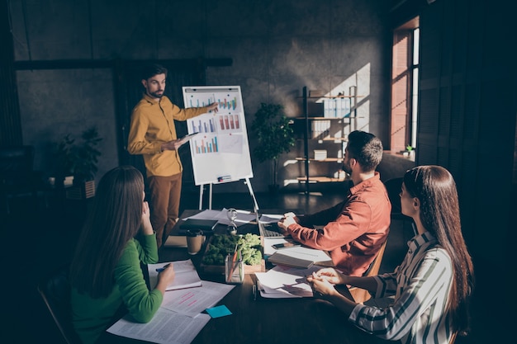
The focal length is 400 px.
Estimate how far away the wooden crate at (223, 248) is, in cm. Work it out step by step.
Opposite edges: (201, 259), (263, 257)
Real size across the line of sight ~ 28.3 cm
Size in pixels = sqrt((263 - 201)**2 + (259 - 257)**2) = 62 px
Distance from the camera = focal length * real size / size in pixels = 400 * 28.3 / 62 = 182.6 cm
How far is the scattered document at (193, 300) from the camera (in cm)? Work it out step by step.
Opposite edges: (160, 307), (234, 285)
Real size across the line of sight ~ 30.3 cm
Size in pixels = sqrt((234 - 160)**2 + (307 - 285)**2) = 77 px
Distance from the camera = focal length * real size / size in pixels = 400 * 30.3 / 77 = 157.4 cm
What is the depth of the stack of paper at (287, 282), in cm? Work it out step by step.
Opposite edges: (254, 274), (319, 267)
Real size across the line of sight ~ 27.3 cm
Size in pixels = sqrt((319 - 254)**2 + (274 - 267)**2) = 65 px
Distance from the camera = focal length * real size / size in pixels = 400 * 27.3 / 65 = 168.0 cm
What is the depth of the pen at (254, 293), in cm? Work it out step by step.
Opposite edges: (254, 284), (254, 300)
Real size across the line of sight ~ 6.3 cm
Size in pixels = 300 - 284 = 16 px
Distance from the camera = focal length * real size / size in pixels = 400 * 6.3 / 16 = 157.5 cm
